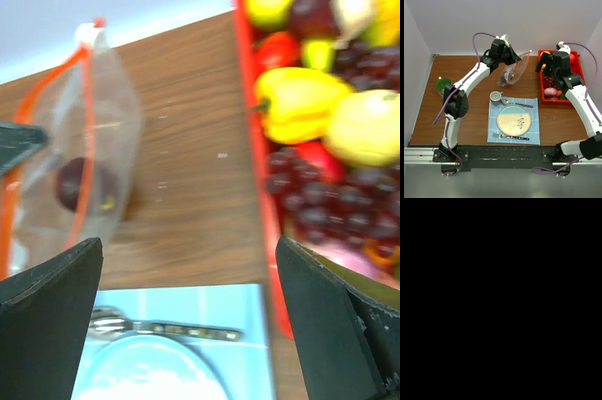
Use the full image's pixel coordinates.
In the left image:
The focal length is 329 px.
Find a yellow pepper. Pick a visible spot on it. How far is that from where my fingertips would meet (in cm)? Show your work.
Where the fingertips would meet: at (187, 244), depth ≈ 14.9 cm
Yellow pepper: at (296, 103), depth ≈ 31.4 cm
Ahead = object depth - fingertip depth = 31.4 - 14.9 = 16.5 cm
Right of the fingertips ≈ 10.4 cm
Down from the fingertips ≈ -11.6 cm
Distance = sqrt(ahead^2 + right^2 + down^2) = sqrt(16.5^2 + 10.4^2 + (-11.6)^2) = 22.7 cm
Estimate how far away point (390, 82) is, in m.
0.353
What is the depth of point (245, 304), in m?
0.401
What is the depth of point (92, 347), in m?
0.445
